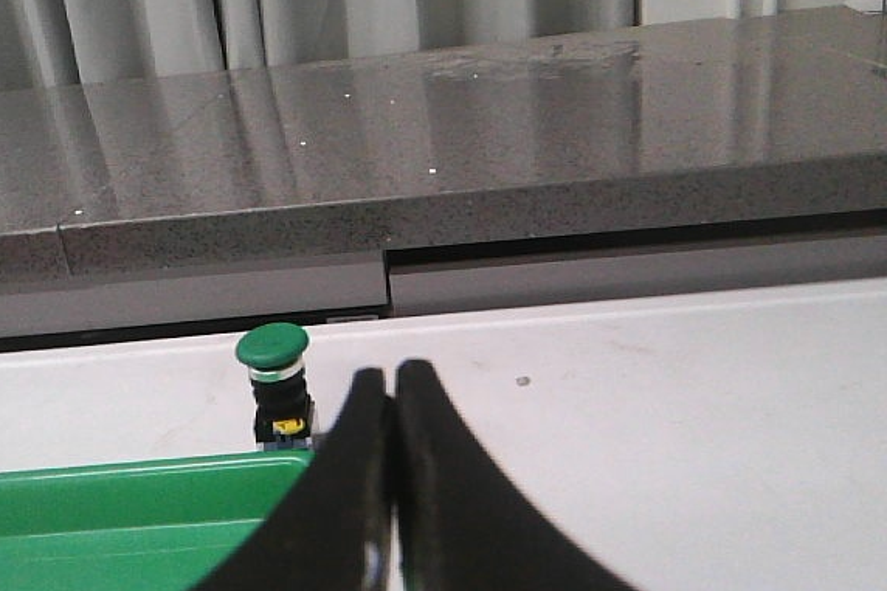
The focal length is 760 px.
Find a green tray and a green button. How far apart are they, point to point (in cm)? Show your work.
Green tray: at (117, 532), depth: about 39.0 cm
Green button: at (272, 346), depth: about 39.8 cm
Gap in the image plane: about 12.0 cm
Depth gap = 39.8 - 39.0 = 0.8 cm
Distance = sqrt(gap in the image plane^2 + depth gap^2) = sqrt(12.0^2 + 0.8^2) = 12.0 cm
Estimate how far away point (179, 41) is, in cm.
113.1
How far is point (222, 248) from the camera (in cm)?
54.3
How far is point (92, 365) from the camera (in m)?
0.552
